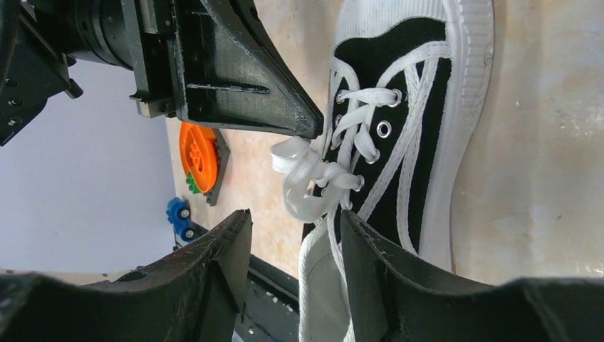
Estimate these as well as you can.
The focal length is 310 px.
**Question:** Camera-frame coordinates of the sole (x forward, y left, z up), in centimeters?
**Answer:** 13.6, -7.6, 6.7

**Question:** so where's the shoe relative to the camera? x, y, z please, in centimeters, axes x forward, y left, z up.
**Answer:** 14.0, -4.9, 4.5

